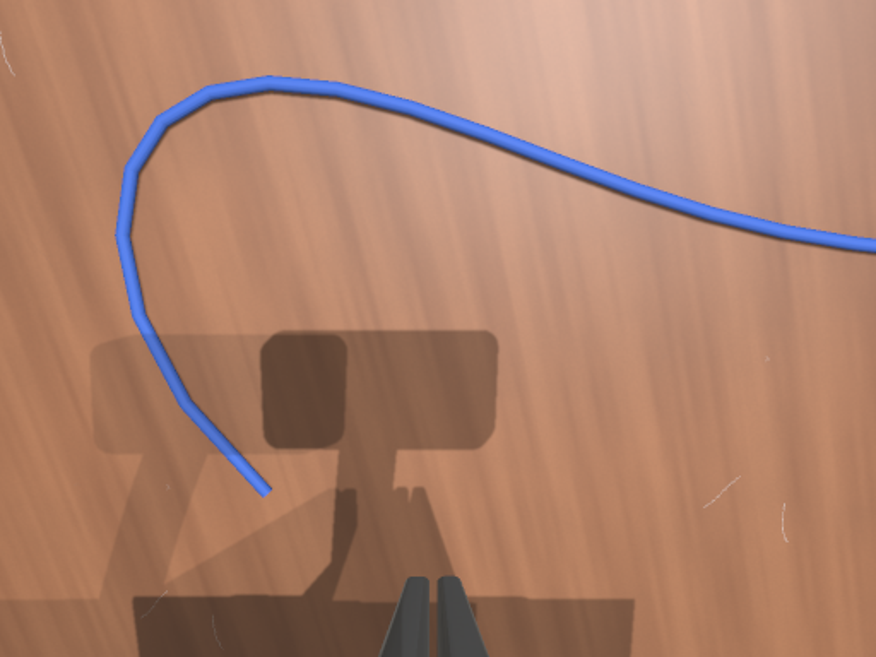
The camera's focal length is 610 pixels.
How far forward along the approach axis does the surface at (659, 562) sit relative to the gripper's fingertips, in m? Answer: Approximately 0.071 m.
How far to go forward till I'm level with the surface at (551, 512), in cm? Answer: Approximately 7.2 cm.
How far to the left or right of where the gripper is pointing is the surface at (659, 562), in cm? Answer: Right 6.1 cm.
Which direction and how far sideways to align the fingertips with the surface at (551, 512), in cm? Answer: Right 3.2 cm.
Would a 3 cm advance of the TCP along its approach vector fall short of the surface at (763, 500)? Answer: Yes.
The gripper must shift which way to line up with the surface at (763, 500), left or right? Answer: Right.
